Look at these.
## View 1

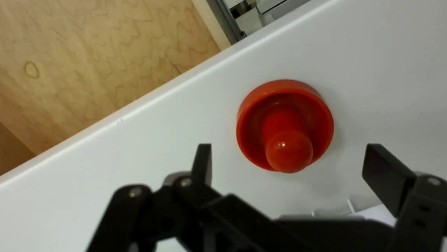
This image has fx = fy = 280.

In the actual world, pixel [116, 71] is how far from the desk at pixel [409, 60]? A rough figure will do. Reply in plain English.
About 34 cm, straight-line.
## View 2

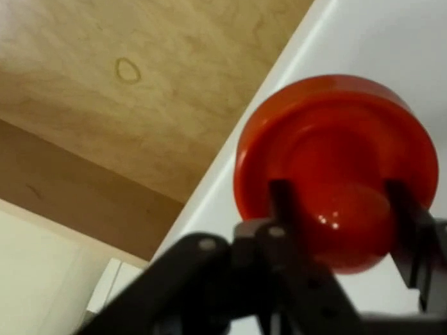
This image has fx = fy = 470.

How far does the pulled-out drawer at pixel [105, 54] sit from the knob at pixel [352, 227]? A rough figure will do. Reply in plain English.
Around 32 cm.
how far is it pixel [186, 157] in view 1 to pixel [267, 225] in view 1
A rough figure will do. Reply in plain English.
Roughly 17 cm in a straight line.
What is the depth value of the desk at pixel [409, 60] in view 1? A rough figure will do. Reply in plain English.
Estimated at 20 cm.
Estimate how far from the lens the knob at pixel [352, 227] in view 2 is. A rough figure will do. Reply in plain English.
I'd estimate 15 cm.
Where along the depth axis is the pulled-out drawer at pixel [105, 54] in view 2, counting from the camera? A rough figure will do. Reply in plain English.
40 cm.
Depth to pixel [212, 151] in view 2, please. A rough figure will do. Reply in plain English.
45 cm.
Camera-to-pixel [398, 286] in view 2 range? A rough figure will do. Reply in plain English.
Looks like 29 cm.
